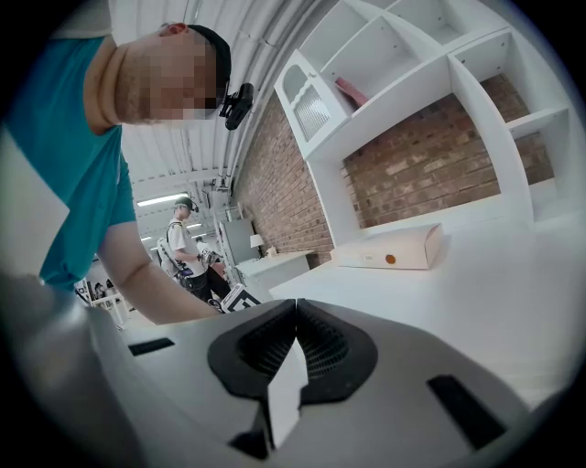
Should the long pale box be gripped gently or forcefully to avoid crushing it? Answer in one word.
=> Gently
The spot at (330, 223) is less than 100 centimetres from camera, true?
=> yes
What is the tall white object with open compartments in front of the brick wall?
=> It is a white shelving unit.
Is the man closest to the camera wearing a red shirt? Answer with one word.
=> No
